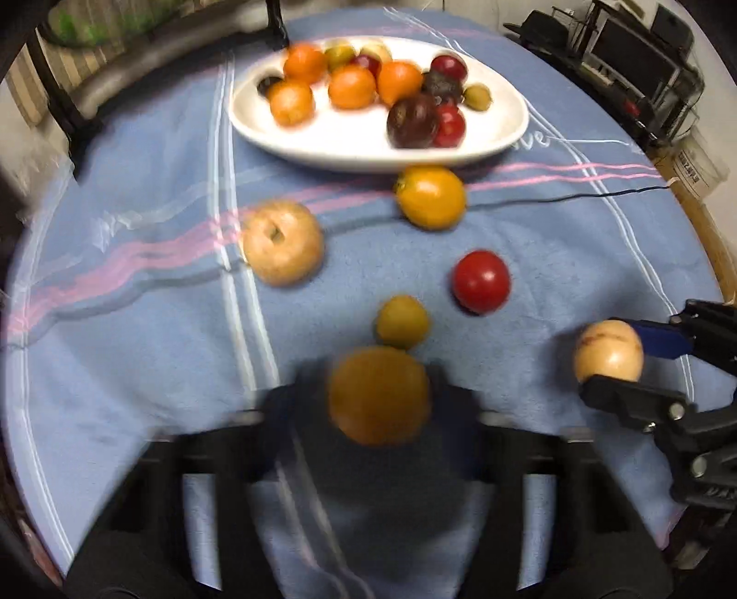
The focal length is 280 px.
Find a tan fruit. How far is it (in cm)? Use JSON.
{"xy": [282, 244], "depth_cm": 13.4}
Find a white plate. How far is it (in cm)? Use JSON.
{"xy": [339, 140], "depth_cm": 18.7}
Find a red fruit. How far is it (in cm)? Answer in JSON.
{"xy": [482, 284], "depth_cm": 12.9}
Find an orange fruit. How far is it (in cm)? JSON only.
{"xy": [351, 88], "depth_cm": 17.6}
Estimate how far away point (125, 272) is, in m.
0.150
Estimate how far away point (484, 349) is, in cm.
13.9
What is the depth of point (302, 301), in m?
0.149
